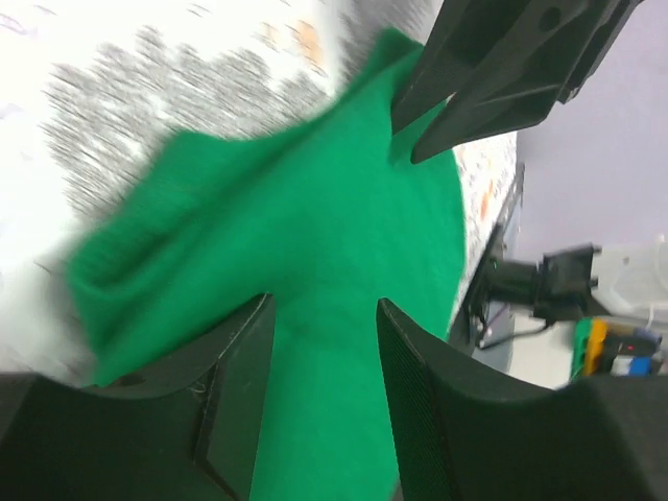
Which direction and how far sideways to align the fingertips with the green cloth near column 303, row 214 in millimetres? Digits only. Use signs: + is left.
8
